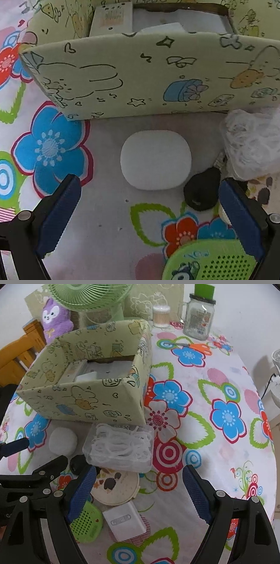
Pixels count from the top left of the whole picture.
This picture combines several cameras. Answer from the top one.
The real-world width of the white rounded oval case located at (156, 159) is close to 54 millimeters.
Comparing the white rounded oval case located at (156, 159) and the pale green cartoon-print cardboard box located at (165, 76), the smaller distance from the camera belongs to the pale green cartoon-print cardboard box.
